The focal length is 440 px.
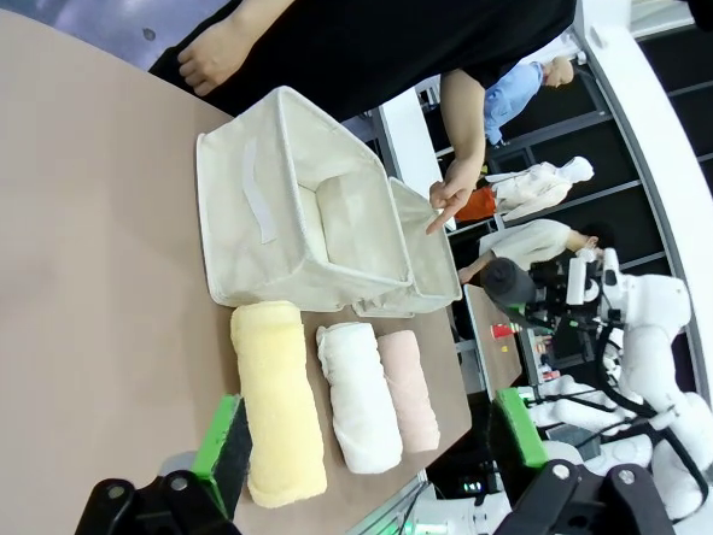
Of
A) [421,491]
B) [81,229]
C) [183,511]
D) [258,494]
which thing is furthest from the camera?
[421,491]

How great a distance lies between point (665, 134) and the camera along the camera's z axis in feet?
11.567

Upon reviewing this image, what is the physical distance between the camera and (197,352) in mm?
415

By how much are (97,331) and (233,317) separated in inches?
6.21

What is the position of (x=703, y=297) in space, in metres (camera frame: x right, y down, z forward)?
(3.263, 0.249, 3.190)

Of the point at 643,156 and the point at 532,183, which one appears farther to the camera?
the point at 643,156

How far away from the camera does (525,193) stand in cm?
321.8

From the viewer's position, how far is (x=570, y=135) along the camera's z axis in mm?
4277

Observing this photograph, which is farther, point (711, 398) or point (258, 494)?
point (711, 398)

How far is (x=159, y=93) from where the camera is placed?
466 millimetres

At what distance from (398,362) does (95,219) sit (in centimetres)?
53.5

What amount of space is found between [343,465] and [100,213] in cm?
44.6

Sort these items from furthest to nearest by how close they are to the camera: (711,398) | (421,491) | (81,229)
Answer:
(711,398), (421,491), (81,229)

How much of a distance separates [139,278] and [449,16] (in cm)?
57.4

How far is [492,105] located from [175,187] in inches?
83.97

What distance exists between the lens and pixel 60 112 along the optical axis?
0.333 m

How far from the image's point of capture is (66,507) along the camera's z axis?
23.9 centimetres

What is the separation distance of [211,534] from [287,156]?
15.24 inches

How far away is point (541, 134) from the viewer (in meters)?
4.426

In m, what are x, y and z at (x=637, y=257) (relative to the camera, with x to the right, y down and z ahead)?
(2.849, -0.125, 3.814)

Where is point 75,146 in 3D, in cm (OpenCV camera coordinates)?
(-26.6, -11.6, 34.4)

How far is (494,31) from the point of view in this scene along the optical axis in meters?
0.625

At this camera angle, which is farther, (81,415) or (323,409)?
(323,409)
